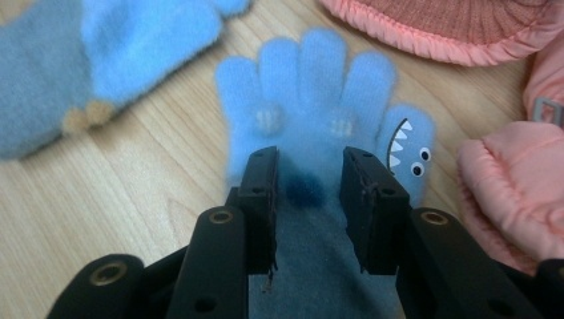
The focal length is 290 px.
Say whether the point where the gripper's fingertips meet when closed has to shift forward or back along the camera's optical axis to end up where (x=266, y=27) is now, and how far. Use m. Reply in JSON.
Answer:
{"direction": "forward", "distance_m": 0.024}

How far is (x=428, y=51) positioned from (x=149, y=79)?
0.116 meters

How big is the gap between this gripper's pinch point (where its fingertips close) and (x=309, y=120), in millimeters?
22

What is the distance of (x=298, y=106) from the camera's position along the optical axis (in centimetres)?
11.7

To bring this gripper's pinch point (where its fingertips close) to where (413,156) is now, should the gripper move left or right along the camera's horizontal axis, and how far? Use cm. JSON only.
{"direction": "right", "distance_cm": 4.2}

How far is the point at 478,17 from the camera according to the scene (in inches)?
4.21

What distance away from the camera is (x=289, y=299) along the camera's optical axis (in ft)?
0.337

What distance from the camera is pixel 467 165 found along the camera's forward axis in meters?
0.092

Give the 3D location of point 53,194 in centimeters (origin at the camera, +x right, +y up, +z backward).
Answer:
(-9.3, -1.5, -11.7)

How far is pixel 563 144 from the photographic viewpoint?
8.0 centimetres

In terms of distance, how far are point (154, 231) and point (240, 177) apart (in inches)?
1.54

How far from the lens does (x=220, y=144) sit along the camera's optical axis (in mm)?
121

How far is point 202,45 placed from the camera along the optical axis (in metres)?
0.124

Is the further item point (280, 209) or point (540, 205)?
point (280, 209)

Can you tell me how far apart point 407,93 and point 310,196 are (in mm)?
65

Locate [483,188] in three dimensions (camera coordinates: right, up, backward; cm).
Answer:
(6.0, -0.9, -8.6)

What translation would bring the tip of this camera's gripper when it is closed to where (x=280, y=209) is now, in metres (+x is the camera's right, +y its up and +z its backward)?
(-0.009, -0.012, 0.005)

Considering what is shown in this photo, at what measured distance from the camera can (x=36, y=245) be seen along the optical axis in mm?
112

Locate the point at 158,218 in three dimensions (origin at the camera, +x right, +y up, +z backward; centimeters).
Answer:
(-4.8, -2.3, -11.3)

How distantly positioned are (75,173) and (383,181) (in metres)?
0.121

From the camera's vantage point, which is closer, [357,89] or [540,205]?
[540,205]

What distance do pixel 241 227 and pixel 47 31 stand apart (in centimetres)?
12.7

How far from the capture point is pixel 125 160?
0.120m

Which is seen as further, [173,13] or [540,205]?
[173,13]

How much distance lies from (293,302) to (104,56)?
0.123 metres
